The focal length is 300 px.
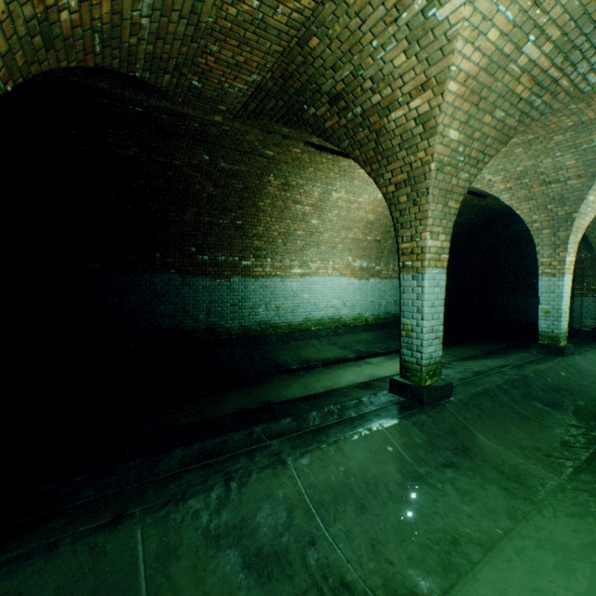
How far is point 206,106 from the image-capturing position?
180 inches

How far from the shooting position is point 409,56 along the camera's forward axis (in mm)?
3070

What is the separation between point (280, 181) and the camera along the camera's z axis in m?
7.14

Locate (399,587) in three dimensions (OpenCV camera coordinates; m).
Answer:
(0.68, 1.92, 1.98)

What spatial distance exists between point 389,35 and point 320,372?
20.0ft

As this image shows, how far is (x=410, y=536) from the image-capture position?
92.9 inches

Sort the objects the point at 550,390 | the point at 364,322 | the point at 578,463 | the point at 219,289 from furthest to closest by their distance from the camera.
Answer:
1. the point at 364,322
2. the point at 219,289
3. the point at 550,390
4. the point at 578,463

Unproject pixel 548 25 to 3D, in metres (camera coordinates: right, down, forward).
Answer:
(2.43, -2.65, 2.89)

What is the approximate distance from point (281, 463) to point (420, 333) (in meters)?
2.57

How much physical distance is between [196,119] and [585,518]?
6.74 meters

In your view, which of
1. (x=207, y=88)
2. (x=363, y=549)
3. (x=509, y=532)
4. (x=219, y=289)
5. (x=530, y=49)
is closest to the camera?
(x=363, y=549)

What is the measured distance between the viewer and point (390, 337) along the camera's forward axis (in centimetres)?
1030

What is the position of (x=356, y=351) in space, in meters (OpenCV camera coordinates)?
(1.71, 1.57, 8.76)

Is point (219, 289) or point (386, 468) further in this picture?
point (219, 289)

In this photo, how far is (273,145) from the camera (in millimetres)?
5617

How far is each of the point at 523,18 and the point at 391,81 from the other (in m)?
1.21

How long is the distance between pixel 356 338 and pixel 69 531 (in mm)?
8406

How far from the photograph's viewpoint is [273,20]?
306 cm

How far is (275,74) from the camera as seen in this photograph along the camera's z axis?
3830 mm

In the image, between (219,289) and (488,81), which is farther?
(219,289)

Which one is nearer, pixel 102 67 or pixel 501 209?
pixel 102 67

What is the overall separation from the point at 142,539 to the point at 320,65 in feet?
15.9

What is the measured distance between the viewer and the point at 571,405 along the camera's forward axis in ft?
15.8
